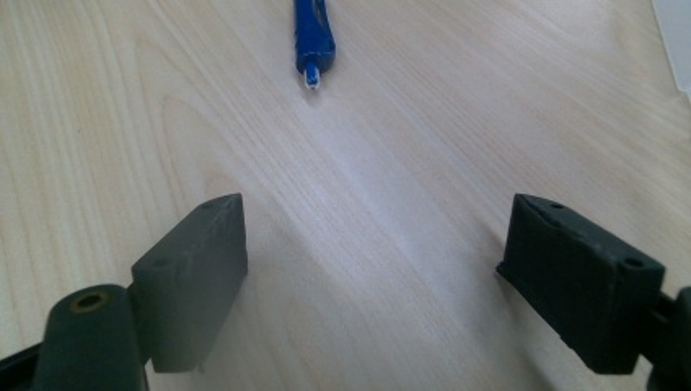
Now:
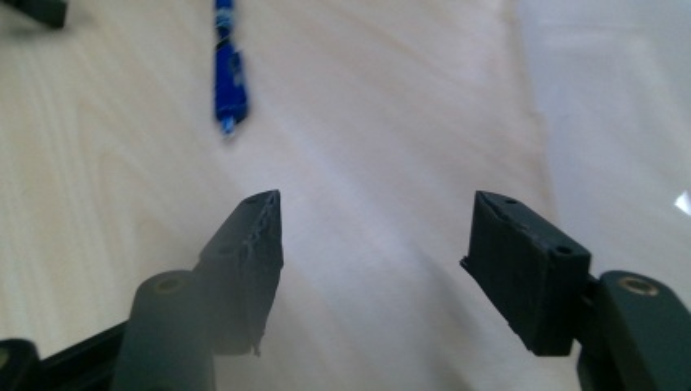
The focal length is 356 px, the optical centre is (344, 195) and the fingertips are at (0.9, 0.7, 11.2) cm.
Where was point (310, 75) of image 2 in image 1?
[404, 28]
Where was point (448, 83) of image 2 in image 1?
[567, 50]
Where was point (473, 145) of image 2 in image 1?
[603, 124]
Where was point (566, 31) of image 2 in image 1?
out of view
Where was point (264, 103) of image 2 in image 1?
[352, 54]
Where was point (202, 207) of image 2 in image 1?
[283, 166]
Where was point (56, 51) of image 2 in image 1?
out of view
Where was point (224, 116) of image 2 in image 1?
[307, 64]
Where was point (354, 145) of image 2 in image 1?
[459, 112]
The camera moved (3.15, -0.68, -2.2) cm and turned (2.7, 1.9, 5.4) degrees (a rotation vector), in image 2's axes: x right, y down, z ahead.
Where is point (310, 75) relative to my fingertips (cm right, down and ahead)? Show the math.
In image 1: (404, 28)
Lens distortion: small
Without the rotation = (404, 28) rotated by (-2.7, -1.9, -5.4) degrees = (376, 44)
Parallax in x = 376 - 310 = 66 px
Pixels from centre = 376 - 344 = 32 px
Depth = (focal length × move right - pixels from centre × move ahead) / parallax = (356 × 3.15 - 32 × (-2.2)) / 66 = (1121.4 - (-70.4)) / 66 = 1191.8 / 66 = 18.1 cm
Right of the camera = (x - centre x) × depth / focal length = (310 - 344) × 18.1 / 356 = -1.7 cm
Down from the camera = (y - centre y) × depth / focal length = (75 - 195) × 18.1 / 356 = -6.1 cm
From the fingertips = (right, down, depth) - fingertips = (-1.7, -6.1, 18.1) - (0.9, 0.7, 11.2) = (-2.6, -6.8, 6.9) cm
If I closed now, would that point be between the fingertips? no
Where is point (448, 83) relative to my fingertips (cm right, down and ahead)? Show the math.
In image 1: (567, 50)
Lens distortion: small
Without the rotation = (567, 50) rotated by (-2.7, -1.9, -5.4) degrees = (534, 53)
Parallax in x = 534 - 448 = 86 px
Pixels from centre = 534 - 344 = 190 px
Depth = (focal length × move right - pixels from centre × move ahead) / parallax = (356 × 3.15 - 190 × (-2.2)) / 86 = (1121.4 - (-418)) / 86 = 1539.4 / 86 = 17.9 cm
Right of the camera = (x - centre x) × depth / focal length = (448 - 344) × 17.9 / 356 = 5.2 cm
Down from the camera = (y - centre y) × depth / focal length = (83 - 195) × 17.9 / 356 = -5.6 cm
From the fingertips = (right, down, depth) - fingertips = (5.2, -5.6, 17.9) - (0.9, 0.7, 11.2) = (4.3, -6.3, 6.7) cm
If I closed now, would that point be between the fingertips? no
